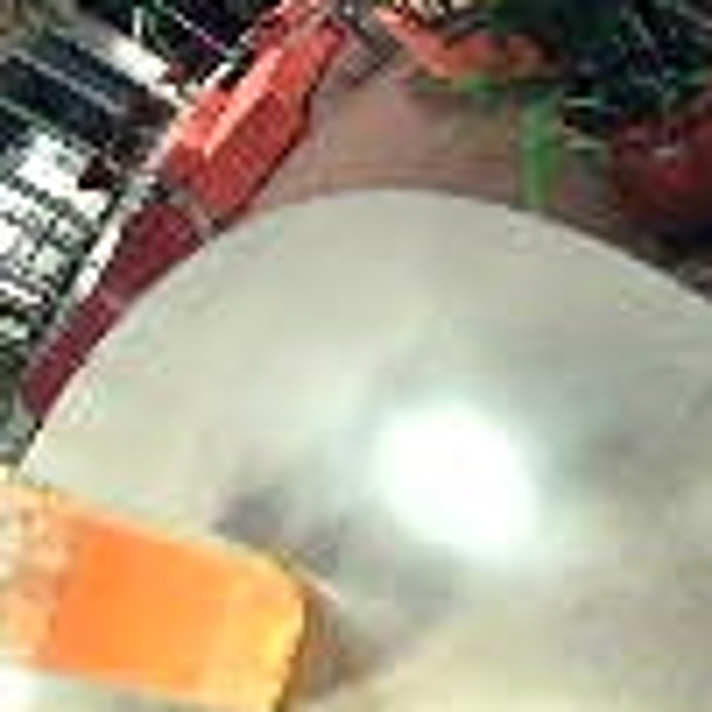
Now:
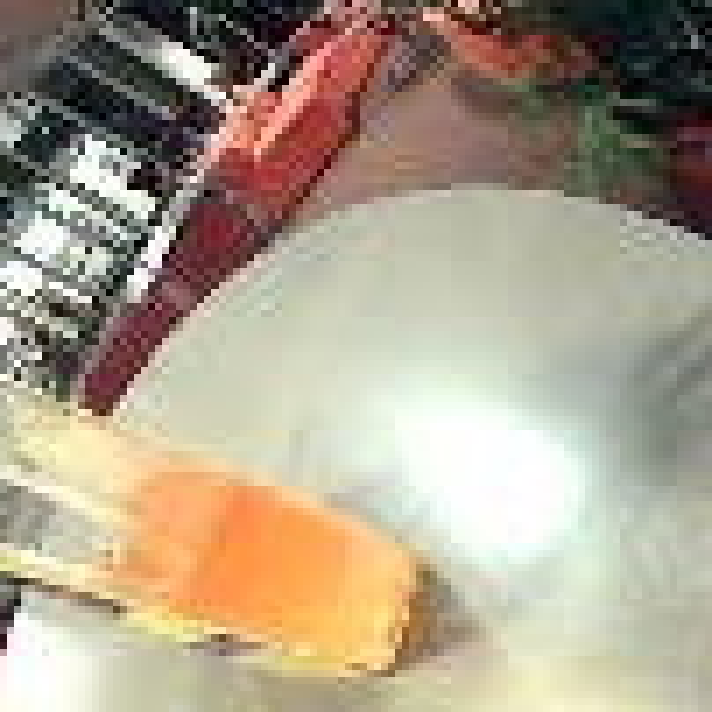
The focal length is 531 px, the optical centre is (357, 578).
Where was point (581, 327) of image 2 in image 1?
[499, 342]
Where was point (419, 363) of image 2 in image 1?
[338, 378]
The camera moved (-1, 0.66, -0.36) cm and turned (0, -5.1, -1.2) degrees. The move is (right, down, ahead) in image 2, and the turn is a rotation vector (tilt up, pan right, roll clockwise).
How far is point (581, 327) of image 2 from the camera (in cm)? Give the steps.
Same point in image 1: (499, 342)
Lens distortion: too large to triangulate
Estimated depth ≈ 11.8 cm
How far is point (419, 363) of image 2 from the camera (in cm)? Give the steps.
Same point in image 1: (338, 378)
Lens distortion: too large to triangulate
Estimated depth ≈ 16.3 cm
